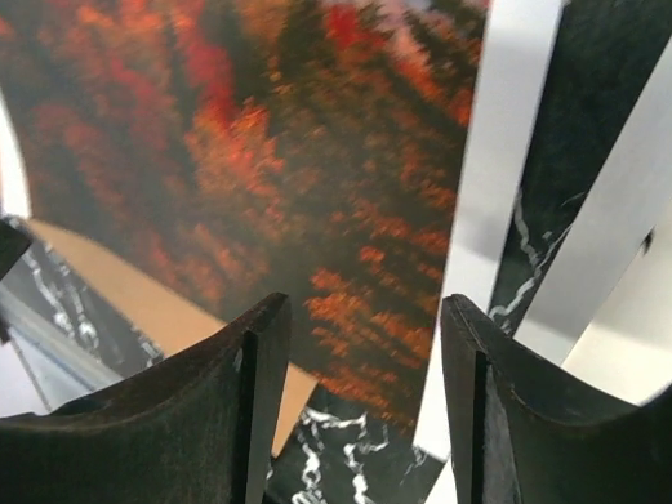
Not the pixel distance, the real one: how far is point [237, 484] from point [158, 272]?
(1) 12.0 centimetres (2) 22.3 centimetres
2
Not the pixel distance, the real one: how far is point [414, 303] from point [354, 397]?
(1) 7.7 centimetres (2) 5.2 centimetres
1
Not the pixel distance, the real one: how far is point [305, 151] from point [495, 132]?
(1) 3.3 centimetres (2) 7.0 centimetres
2
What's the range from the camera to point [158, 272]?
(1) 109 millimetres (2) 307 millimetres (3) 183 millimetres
2
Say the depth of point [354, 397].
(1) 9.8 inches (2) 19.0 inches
1
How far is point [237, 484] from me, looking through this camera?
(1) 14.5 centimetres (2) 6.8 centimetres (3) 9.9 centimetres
3
